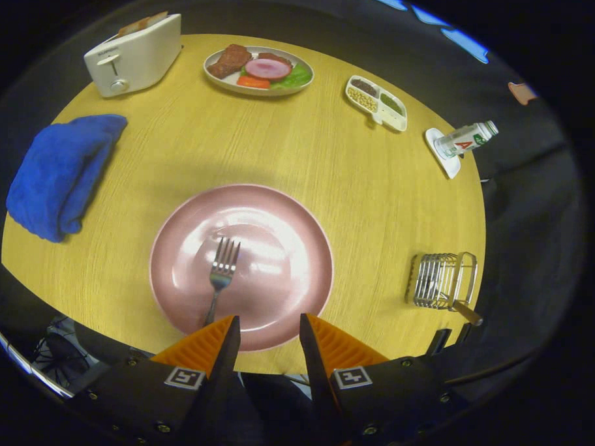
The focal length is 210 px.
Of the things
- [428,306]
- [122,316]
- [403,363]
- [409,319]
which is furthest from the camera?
[409,319]

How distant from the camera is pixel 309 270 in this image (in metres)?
0.257

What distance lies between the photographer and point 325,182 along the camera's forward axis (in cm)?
30.7

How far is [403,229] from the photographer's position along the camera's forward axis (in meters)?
0.349

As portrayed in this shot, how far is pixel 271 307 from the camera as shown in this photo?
238 millimetres

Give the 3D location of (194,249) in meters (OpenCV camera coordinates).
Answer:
(-0.116, 0.033, 0.220)

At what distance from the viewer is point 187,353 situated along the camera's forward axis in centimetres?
7.9

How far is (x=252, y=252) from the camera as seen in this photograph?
0.798 feet

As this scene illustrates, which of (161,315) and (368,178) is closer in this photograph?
(161,315)

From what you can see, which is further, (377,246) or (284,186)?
(377,246)

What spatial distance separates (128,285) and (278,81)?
43.7 centimetres

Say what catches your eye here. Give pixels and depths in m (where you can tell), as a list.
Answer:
- white divided tray (402, 121): 0.407 m
- small bottle (466, 139)
- oval dish (258, 91): 0.280 m
- white coaster (449, 165): 0.454 m
- pink plate (269, 305): 0.238 m
- wire cutlery holder (443, 280)

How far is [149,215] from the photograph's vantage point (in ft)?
0.707

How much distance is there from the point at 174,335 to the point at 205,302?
2.84 inches

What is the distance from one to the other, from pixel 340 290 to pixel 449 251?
0.314 m

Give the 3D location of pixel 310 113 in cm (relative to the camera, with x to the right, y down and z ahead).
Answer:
(2.9, -22.2, 33.1)

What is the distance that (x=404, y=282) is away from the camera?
0.331m

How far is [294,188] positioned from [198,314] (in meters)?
0.222
